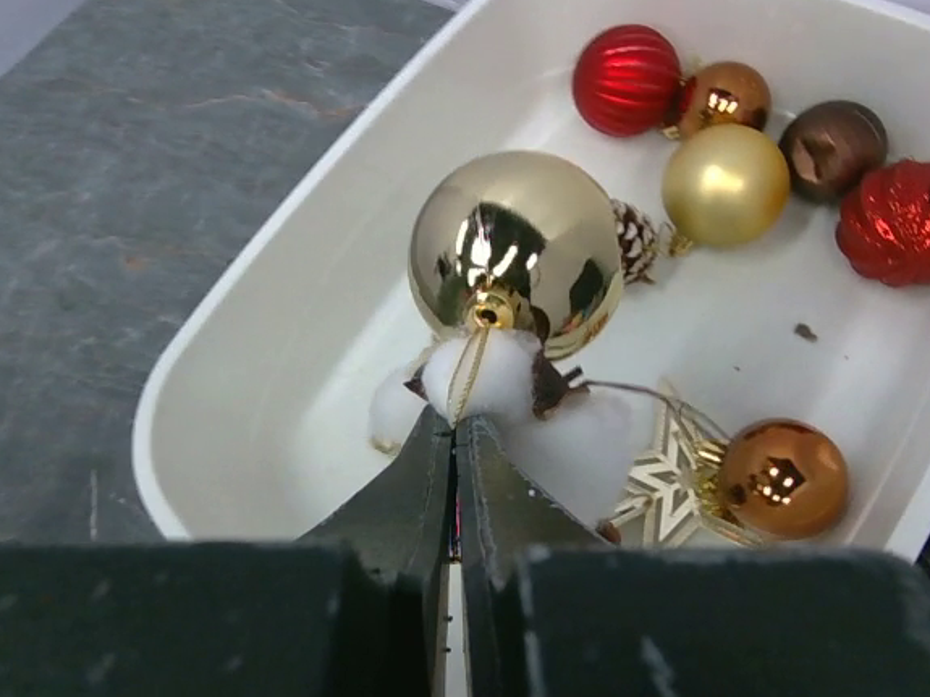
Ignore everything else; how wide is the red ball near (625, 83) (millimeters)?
52mm.
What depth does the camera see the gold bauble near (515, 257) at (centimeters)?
16.0cm.
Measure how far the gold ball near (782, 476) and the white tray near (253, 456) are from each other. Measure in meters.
0.235m.
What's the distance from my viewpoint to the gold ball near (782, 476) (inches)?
10.4in.
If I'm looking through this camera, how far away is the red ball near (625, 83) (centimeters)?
35.5cm.
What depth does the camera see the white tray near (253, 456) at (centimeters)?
33.9cm.
